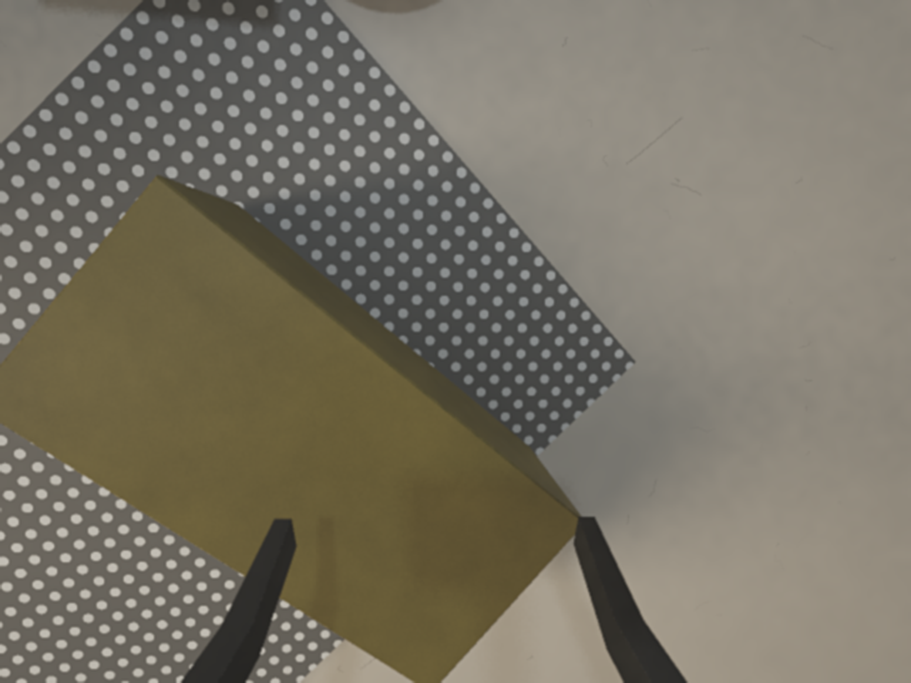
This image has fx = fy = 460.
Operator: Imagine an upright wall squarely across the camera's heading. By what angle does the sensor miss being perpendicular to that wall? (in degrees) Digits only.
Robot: 13
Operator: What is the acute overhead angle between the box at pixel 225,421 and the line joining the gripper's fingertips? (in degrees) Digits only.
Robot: 41
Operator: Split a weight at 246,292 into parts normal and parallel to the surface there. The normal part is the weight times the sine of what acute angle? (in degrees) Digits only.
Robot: 90
